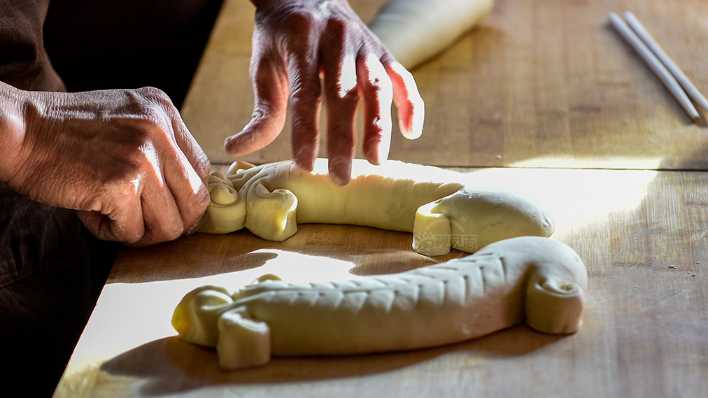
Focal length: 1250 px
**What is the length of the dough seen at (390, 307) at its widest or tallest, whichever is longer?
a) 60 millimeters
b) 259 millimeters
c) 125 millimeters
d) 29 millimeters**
b

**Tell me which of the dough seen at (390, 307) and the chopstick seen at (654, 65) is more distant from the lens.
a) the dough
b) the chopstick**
b

